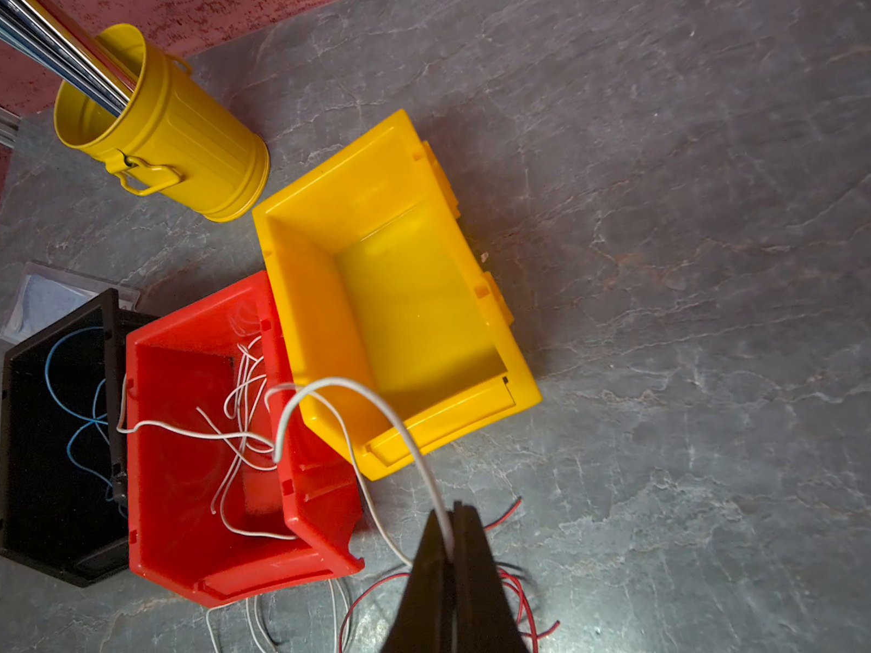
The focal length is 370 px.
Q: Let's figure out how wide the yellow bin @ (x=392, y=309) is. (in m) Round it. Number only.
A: 0.12
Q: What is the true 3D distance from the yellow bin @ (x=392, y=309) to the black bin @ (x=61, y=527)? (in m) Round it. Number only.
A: 0.30
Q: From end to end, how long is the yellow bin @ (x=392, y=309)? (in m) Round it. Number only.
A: 0.18
